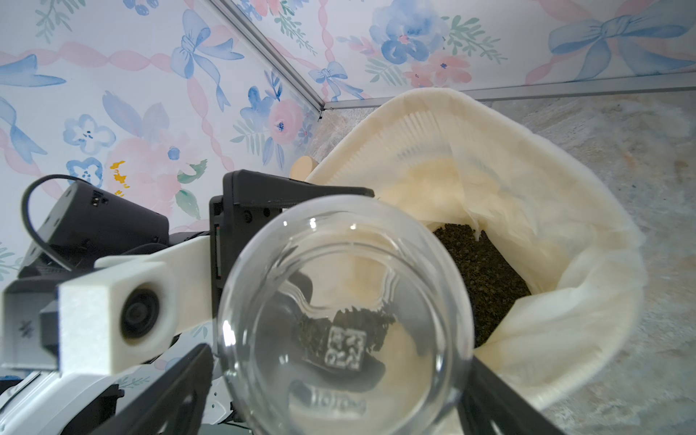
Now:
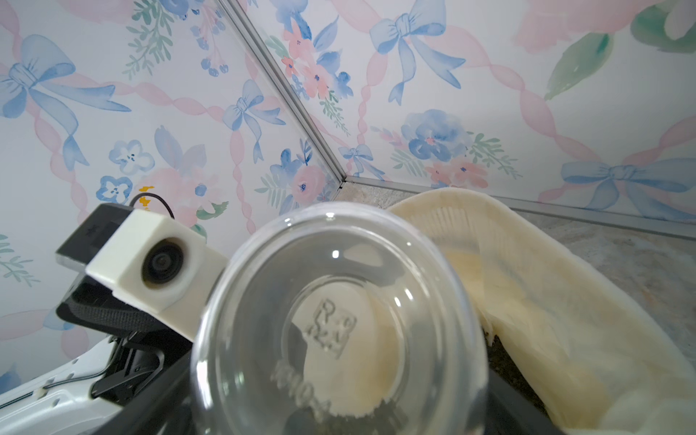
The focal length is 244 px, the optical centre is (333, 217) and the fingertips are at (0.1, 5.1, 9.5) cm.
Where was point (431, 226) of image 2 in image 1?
[403, 137]
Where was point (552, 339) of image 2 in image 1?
[523, 222]
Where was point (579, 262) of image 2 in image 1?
[538, 141]
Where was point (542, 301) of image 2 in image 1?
[513, 188]
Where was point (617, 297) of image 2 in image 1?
[570, 168]
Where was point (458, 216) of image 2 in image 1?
[426, 120]
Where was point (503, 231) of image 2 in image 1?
[470, 125]
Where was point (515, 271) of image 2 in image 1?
[487, 165]
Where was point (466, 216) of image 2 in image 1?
[434, 118]
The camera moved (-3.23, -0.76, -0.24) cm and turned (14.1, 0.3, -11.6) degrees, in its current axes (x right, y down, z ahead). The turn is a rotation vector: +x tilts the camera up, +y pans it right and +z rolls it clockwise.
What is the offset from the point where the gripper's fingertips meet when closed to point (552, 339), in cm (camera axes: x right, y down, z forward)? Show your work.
In image 1: (523, 222)
Lens distortion: small
With the camera's turn undone = (523, 222) rotated by (-14.1, -0.3, 11.6) degrees = (520, 324)
Parallax in x = 520 − 552 = -32 px
Pixels from centre = 520 − 333 = 187 px
Depth = (focal length × move right − pixels from centre × move ahead) ÷ parallax = (244 × (-3.23) − 187 × (-0.24)) ÷ (-32) = (-788.12 − (-44.88)) ÷ (-32) = -743.24 ÷ (-32) = 23.2 cm
Right of the camera ≈ 21.0 cm
Down from the camera ≈ 10.8 cm
From the fingertips = (right, down, depth) − fingertips = (21.0, 10.8, 23.2) − (0.1, 5.1, 9.5) = (20.9, 5.7, 13.7) cm
Between the fingers? no
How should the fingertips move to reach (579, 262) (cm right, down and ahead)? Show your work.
In image 1: (538, 141)
Lens distortion: small
With the camera's turn undone = (538, 141) rotated by (-14.1, -0.3, 11.6) degrees = (536, 244)
Parallax in x = 536 − 579 = -43 px
Pixels from centre = 536 − 333 = 203 px
Depth = (focal length × move right − pixels from centre × move ahead) ÷ parallax = (244 × (-3.23) − 203 × (-0.24)) ÷ (-43) = (-788.12 − (-48.72)) ÷ (-43) = -739.4 ÷ (-43) = 17.2 cm
Right of the camera ≈ 17.4 cm
Down from the camera ≈ 3.0 cm
From the fingertips = (right, down, depth) − fingertips = (17.4, 3.0, 17.2) − (0.1, 5.1, 9.5) = (17.3, -2.1, 7.7) cm
Between the fingers? no
